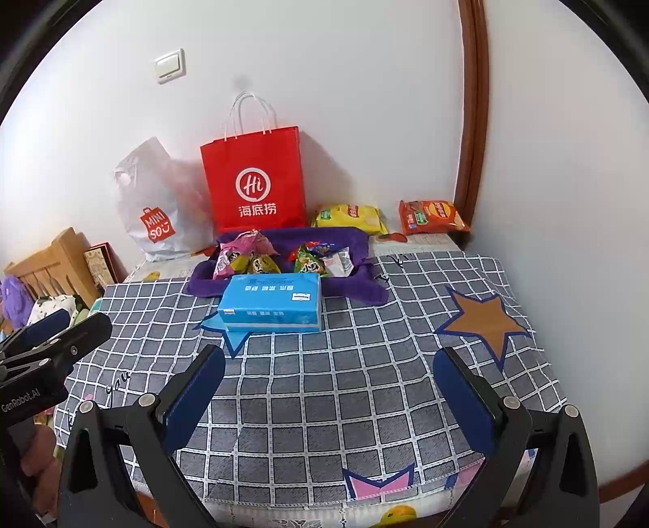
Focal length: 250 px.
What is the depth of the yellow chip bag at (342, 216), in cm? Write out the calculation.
Actual size ≈ 17.7 cm
Opposite edges: (316, 212), (384, 223)
Size in the image = √((384 - 316)² + (223 - 212)²) = 69 px
Depth = focal length · actual size / size in the image = 250 · 17.7 / 69 = 64.1 cm
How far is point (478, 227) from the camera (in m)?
0.630
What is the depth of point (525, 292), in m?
0.443
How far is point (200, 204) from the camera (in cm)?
57.4
